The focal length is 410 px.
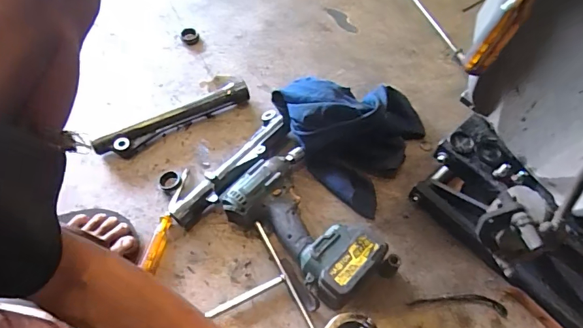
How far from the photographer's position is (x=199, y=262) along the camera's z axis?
64.6 cm

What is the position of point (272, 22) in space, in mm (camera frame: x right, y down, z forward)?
(-40, -307, 899)

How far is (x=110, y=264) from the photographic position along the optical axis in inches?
14.38

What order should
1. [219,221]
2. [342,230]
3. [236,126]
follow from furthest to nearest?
[236,126] > [219,221] > [342,230]

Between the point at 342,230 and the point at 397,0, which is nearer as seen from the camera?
the point at 342,230

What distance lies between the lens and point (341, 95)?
2.186 ft

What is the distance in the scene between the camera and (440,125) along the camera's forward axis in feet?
2.626

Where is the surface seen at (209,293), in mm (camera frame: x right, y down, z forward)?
(-123, 194, 622)

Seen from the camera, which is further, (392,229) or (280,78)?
(280,78)

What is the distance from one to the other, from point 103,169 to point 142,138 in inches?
3.38

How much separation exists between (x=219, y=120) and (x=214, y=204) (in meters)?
0.181

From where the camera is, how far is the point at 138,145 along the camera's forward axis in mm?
739

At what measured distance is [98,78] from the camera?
85.8cm

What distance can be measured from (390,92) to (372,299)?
352mm

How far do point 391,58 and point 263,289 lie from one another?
1.746ft

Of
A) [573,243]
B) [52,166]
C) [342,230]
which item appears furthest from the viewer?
[342,230]

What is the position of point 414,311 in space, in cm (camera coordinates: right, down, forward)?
(18.2, 21.8, 61.3)

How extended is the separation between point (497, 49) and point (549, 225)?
0.625 feet

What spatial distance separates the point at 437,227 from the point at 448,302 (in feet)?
0.422

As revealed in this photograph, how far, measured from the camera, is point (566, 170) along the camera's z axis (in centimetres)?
48.9

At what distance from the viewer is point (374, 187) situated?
2.326ft

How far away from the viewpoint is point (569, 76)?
0.469 metres

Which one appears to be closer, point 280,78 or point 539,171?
point 539,171
